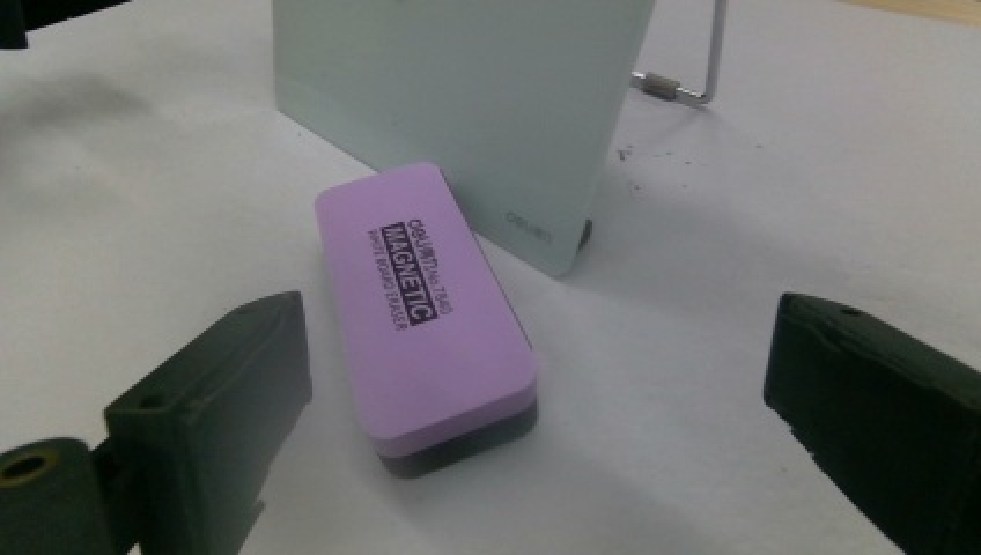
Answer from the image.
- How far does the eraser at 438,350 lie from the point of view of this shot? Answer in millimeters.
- 143 mm
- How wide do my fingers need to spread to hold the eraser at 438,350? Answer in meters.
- 0.048 m
